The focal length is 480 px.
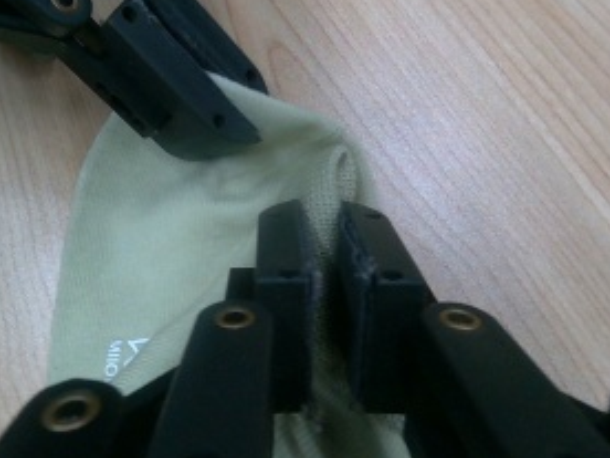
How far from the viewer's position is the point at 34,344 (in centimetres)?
10.6

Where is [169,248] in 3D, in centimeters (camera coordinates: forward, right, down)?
(10.5, -3.0, 0.4)

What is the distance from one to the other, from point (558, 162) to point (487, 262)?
0.115 feet

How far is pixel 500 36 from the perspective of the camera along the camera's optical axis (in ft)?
0.470

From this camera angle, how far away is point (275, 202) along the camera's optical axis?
10.2 cm

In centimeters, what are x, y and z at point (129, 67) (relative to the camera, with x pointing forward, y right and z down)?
(9.5, -3.6, -3.3)

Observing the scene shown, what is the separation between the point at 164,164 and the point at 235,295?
0.194 feet

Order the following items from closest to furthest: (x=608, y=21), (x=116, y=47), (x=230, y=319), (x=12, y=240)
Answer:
(x=230, y=319)
(x=116, y=47)
(x=12, y=240)
(x=608, y=21)

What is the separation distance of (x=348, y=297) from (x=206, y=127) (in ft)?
0.155

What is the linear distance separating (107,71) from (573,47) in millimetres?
128

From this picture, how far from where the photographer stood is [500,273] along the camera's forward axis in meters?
0.117

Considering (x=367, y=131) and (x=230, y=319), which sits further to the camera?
(x=367, y=131)

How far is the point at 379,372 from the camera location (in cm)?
7.6

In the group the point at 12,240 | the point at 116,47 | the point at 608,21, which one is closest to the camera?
the point at 116,47

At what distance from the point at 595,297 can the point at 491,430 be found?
81 millimetres

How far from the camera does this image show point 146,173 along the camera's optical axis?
0.121 m

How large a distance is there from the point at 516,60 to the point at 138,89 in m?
0.105

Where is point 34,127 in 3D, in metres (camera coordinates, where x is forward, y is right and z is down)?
(0.126, -0.074, -0.028)

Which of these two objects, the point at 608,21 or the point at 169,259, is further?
the point at 608,21

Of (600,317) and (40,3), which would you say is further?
(600,317)

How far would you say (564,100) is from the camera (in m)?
0.136

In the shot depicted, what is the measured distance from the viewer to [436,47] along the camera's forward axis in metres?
0.141

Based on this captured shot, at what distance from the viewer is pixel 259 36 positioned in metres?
0.140
